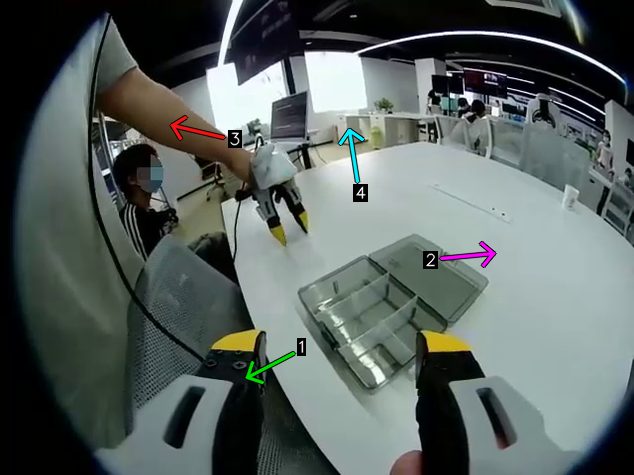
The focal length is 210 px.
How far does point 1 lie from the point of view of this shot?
0.06 metres
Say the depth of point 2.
0.32 metres
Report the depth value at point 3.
0.24 metres
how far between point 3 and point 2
0.64 metres
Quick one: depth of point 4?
4.36 metres
